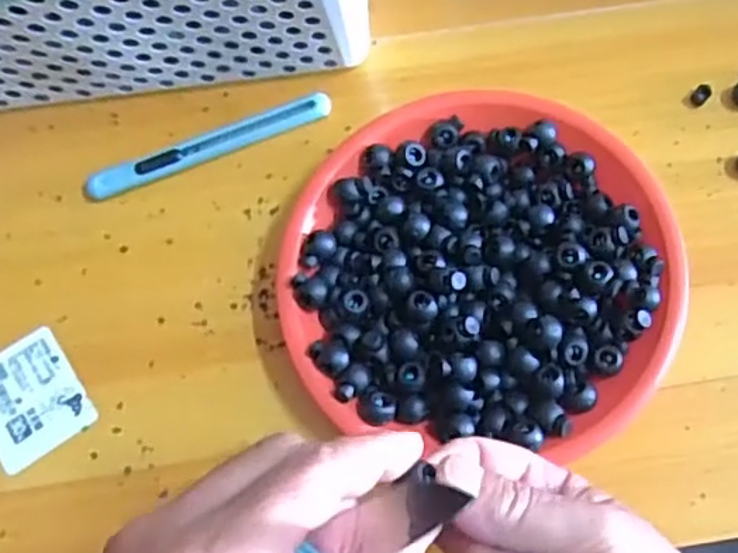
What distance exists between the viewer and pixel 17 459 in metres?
0.423

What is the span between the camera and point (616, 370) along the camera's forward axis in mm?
369

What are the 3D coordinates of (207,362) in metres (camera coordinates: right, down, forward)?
(-0.080, 0.044, 0.424)

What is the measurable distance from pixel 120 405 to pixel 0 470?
0.062 metres

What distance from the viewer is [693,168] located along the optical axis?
0.416 metres

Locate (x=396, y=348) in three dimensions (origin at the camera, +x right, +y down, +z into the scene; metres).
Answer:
(0.014, 0.034, 0.380)

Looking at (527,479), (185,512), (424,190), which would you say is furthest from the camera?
(424,190)

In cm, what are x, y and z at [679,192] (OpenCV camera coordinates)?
(16.8, -4.6, 41.3)

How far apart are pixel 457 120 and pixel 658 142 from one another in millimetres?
114

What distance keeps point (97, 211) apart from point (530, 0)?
274 millimetres

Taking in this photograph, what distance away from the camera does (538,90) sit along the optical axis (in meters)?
0.452

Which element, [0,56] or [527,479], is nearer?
[527,479]

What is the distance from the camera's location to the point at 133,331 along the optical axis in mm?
433

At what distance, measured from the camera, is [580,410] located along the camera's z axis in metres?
0.366

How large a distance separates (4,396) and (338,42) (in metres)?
0.247

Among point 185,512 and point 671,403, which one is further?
point 671,403

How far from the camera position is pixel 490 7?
474 mm

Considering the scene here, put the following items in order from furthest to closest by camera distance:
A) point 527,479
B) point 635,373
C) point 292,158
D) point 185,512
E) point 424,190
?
point 292,158, point 424,190, point 635,373, point 527,479, point 185,512

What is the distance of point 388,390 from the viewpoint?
0.380 metres

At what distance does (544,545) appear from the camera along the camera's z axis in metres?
0.261

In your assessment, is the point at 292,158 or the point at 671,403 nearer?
the point at 671,403

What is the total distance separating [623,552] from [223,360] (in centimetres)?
23.4

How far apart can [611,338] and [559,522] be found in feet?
0.448
